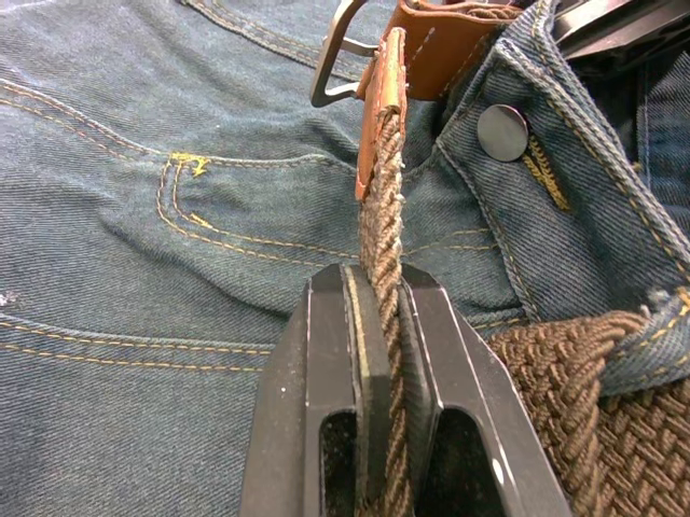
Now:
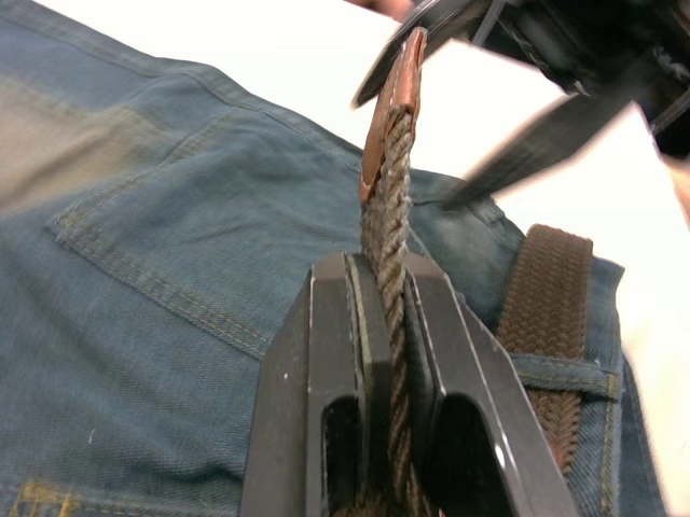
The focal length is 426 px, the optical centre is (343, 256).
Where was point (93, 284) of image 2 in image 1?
[208, 30]
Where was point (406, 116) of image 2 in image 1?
moved
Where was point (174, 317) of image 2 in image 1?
[278, 52]
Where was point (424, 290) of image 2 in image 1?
on the gripper
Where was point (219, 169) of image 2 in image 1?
out of view
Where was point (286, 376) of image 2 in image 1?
on the gripper
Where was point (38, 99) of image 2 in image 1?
out of view
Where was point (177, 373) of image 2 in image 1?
[284, 87]
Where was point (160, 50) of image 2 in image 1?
out of view
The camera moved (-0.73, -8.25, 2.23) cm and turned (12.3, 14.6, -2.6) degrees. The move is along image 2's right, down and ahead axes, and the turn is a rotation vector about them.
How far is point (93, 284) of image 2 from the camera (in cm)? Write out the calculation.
Match in image 1: (208, 30)
Lens distortion: small
Without the rotation = (208, 30) rotated by (-12.3, -14.6, 2.6) degrees = (104, 110)
Disparity in y = 110 - 284 = -174 px
Pixels from centre = 110 - 256 = -146 px
Depth = (focal length × move down - pixels from centre × move ahead) / disparity = (426 × (-8.25) - (-146) × 2.23) / (-174) = (-3514.5 - (-325.58)) / (-174) = -3188.92 / (-174) = 18.3 cm
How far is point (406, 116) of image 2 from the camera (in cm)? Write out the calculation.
Match in image 1: it moved, so can't triangulate
Depth ≈ 8.2 cm
